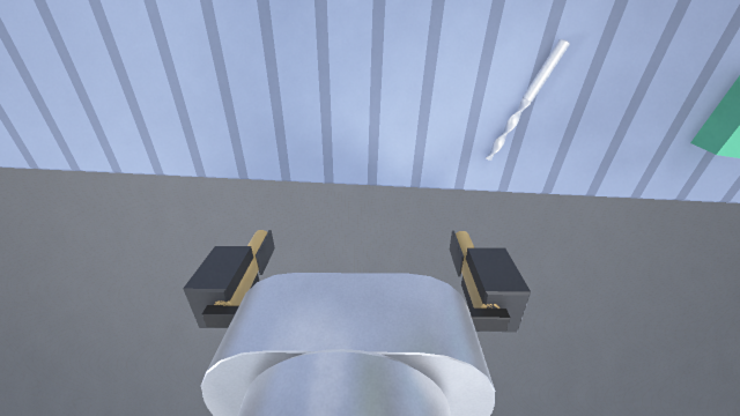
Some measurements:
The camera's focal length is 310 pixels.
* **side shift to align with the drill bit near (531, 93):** Right 100 mm.
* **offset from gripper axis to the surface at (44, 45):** Left 192 mm; up 103 mm.
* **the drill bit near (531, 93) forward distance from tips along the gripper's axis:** 41 mm.
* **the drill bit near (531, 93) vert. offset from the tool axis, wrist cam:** Up 78 mm.
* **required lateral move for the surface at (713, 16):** Right.
